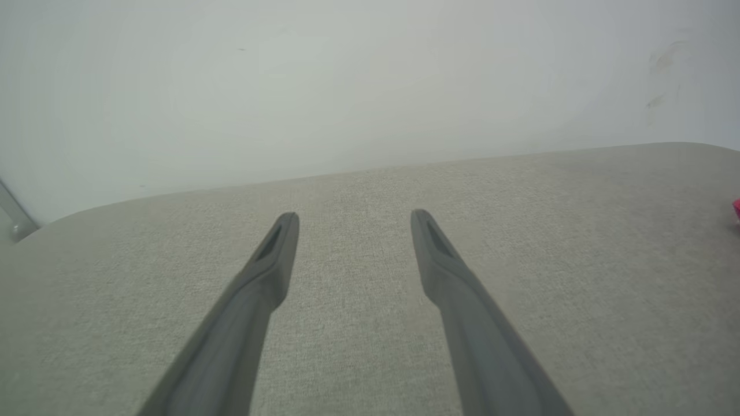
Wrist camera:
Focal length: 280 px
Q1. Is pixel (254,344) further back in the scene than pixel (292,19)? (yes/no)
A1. No

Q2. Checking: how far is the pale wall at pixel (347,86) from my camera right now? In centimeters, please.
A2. Roughly 51.6 cm.

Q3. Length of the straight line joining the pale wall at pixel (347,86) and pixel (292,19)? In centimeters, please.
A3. Just about 13.6 cm.

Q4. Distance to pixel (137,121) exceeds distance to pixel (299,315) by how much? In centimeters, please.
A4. That's about 30.6 cm.

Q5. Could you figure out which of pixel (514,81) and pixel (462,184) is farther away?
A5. It would be pixel (514,81).

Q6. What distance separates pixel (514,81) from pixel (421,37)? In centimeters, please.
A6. Close to 20.6 cm.

